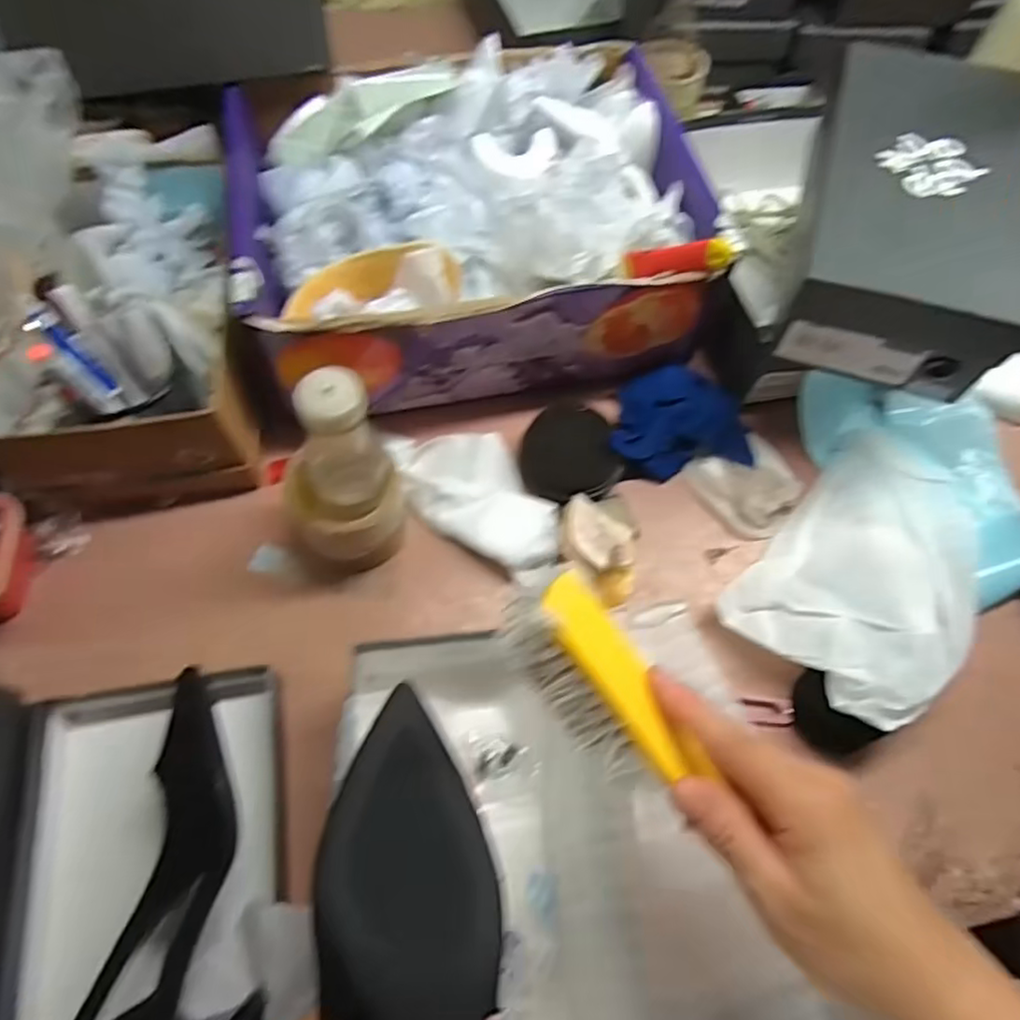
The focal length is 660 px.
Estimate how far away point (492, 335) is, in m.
0.553
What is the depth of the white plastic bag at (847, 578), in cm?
54.4
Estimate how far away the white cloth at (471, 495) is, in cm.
58.1
